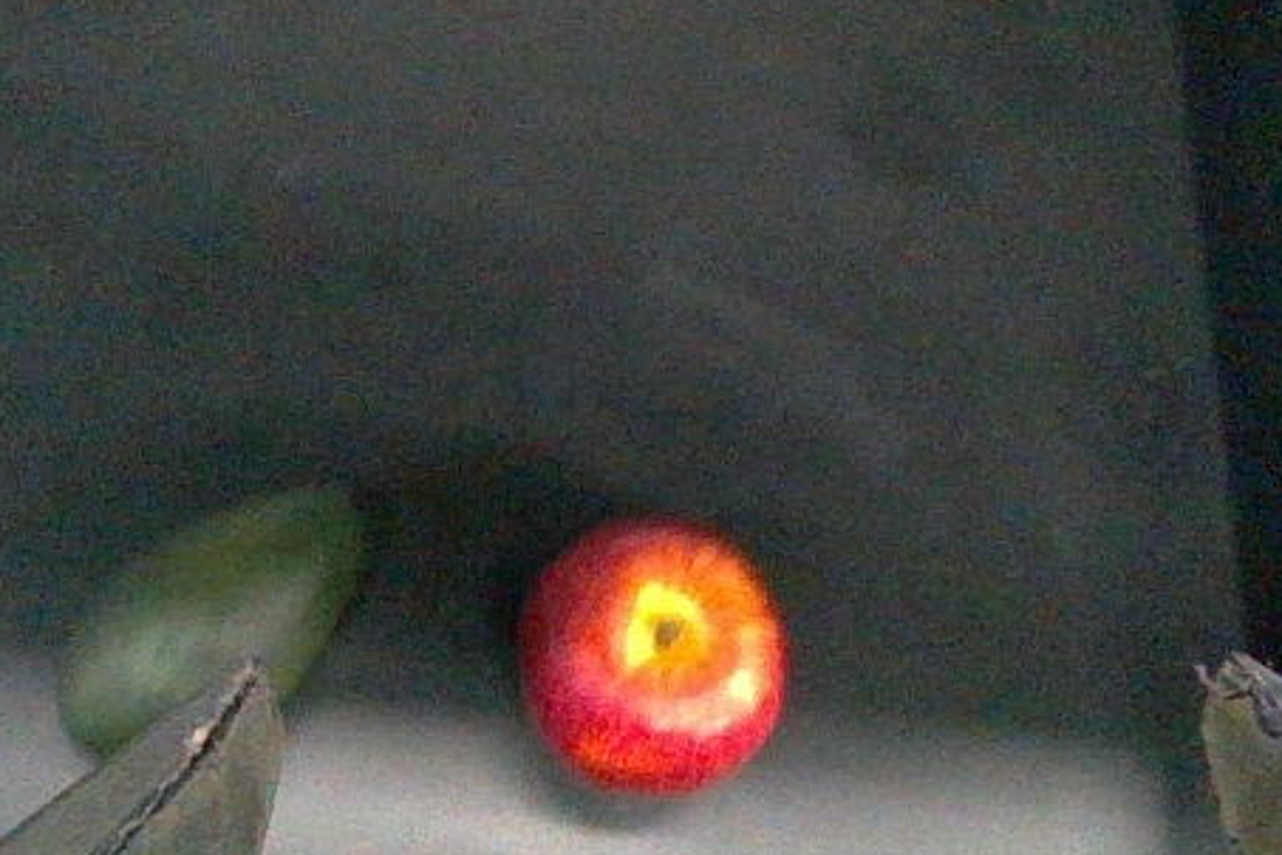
> How far does the red apple at (649, 624) lie from the point of view of this shot? Reply in plain English.
It's 32.8 centimetres away.
> Estimate the red apple at (649, 624)'s real width, not how big it looks in the image. Reply in plain English.
I'd estimate 7.9 centimetres.
